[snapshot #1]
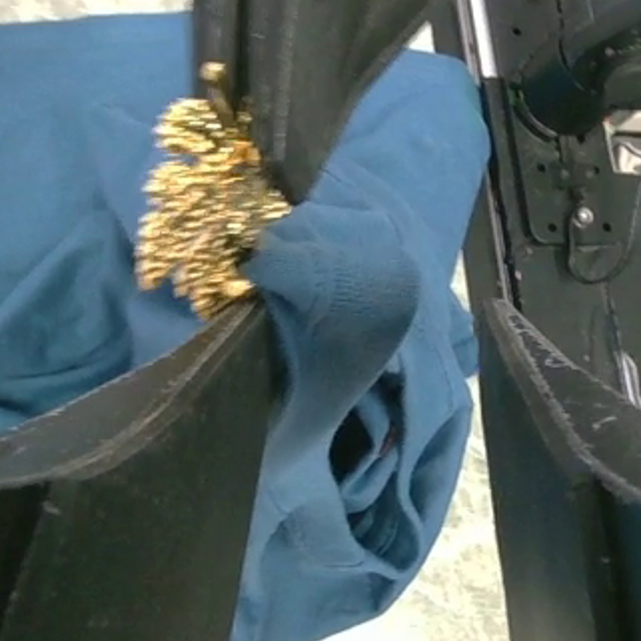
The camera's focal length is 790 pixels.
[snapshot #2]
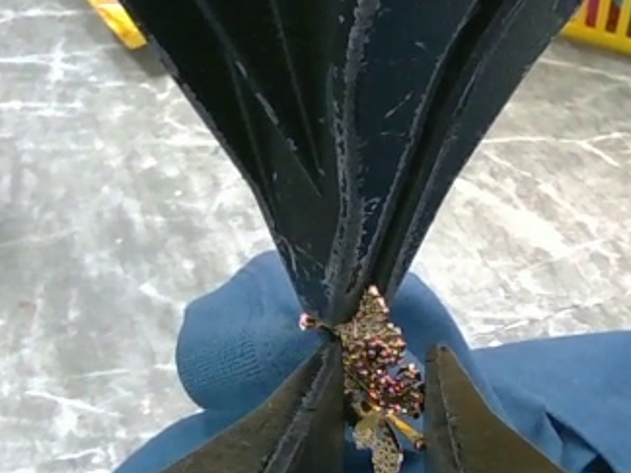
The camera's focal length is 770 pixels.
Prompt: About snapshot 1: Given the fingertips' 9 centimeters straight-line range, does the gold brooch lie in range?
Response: yes

